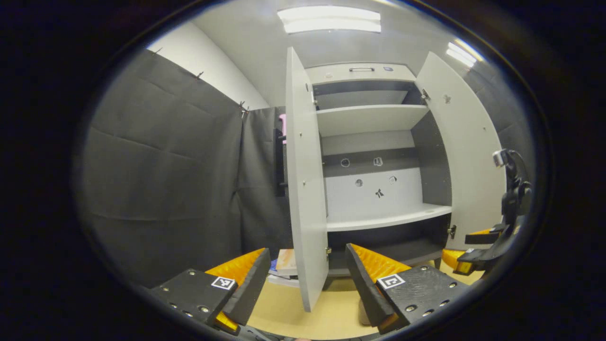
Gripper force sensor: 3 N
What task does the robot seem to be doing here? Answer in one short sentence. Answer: The robot seems to be working at a piece of furniture, perhaps opening or closing its doors.
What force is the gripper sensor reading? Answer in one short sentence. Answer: The gripper force sensor reads 3 N.
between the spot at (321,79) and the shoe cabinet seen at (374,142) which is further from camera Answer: The shoe cabinet seen at (374,142), it's more distant.
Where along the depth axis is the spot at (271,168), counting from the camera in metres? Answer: Around 1.167 m.
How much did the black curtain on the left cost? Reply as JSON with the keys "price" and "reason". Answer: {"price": null, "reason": "The photo doesn't show what the curtain cost."}
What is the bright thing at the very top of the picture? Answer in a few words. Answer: A ceiling light
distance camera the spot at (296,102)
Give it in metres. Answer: The camera is 0.278 m from the spot at (296,102).
